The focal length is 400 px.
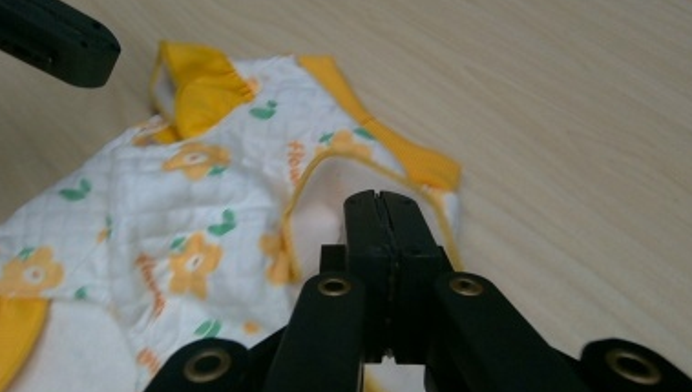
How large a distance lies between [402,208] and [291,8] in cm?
24.6

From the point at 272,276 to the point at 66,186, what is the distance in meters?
0.113

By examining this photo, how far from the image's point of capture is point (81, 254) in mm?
177

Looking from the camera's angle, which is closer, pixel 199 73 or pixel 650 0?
pixel 199 73

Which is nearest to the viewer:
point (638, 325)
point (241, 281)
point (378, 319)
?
point (378, 319)

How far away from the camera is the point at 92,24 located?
15.8cm

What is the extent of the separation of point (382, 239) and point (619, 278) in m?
0.164

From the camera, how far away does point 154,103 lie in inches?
9.67

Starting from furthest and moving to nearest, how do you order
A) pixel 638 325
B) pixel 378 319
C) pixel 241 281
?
pixel 638 325
pixel 241 281
pixel 378 319

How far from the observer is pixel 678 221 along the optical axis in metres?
0.199

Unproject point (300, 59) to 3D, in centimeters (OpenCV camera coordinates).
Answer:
(-2.7, -8.2, 23.7)

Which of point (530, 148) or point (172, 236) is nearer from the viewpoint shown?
point (172, 236)

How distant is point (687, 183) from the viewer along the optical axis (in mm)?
209

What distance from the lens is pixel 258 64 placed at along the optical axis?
0.764ft

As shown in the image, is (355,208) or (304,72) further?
(304,72)

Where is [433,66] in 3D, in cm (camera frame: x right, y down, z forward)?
(5.6, -8.3, 25.4)

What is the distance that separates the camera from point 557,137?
22.5 cm

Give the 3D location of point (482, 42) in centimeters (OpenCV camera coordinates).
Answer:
(9.1, -10.2, 26.4)

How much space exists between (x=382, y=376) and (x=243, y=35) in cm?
23.3

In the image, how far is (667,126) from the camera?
228 mm

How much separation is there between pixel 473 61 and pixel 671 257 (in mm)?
153

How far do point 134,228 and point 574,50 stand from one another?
0.914 ft

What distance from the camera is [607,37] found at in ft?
0.868
